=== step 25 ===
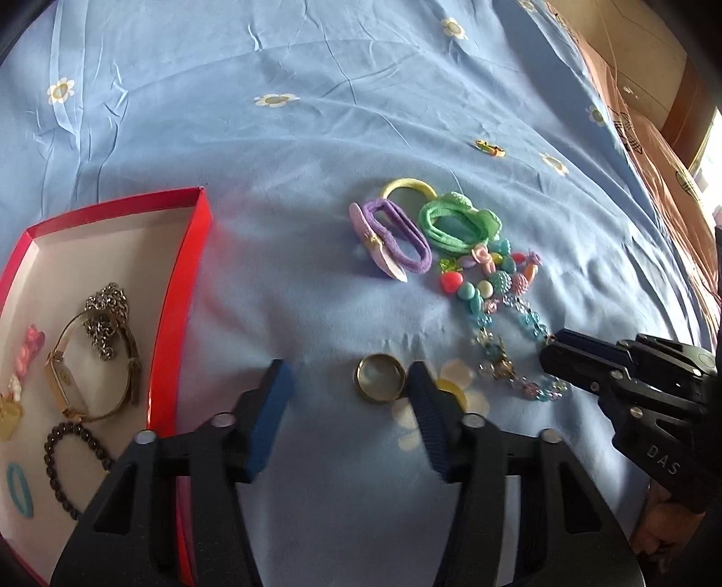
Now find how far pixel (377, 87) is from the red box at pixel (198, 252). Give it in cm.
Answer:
27.8 centimeters
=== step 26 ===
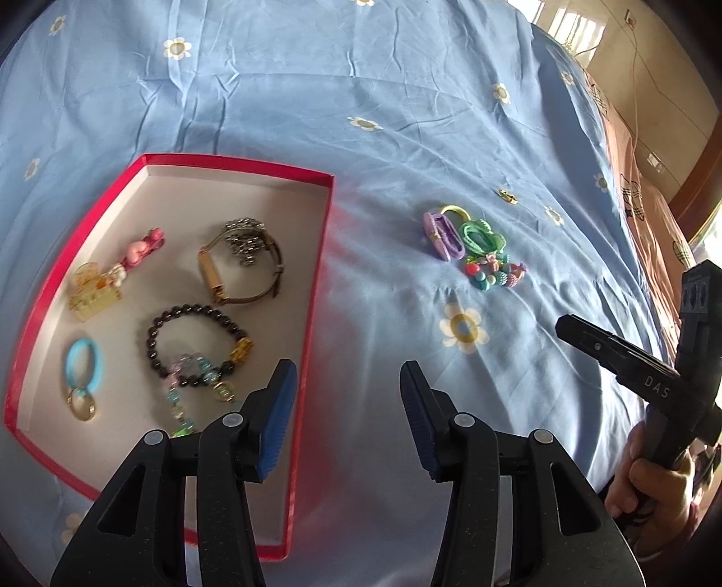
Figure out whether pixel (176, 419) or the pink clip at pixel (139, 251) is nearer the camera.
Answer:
pixel (176, 419)
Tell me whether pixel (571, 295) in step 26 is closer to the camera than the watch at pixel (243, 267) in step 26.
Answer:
no
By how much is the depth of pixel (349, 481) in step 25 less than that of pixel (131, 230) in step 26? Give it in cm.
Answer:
9.3 centimeters
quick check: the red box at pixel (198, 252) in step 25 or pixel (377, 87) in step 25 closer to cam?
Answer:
the red box at pixel (198, 252) in step 25
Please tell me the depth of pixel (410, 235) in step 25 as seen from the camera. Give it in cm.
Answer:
14.3 centimeters
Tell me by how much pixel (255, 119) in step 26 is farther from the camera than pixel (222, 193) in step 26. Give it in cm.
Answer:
6.8 centimeters
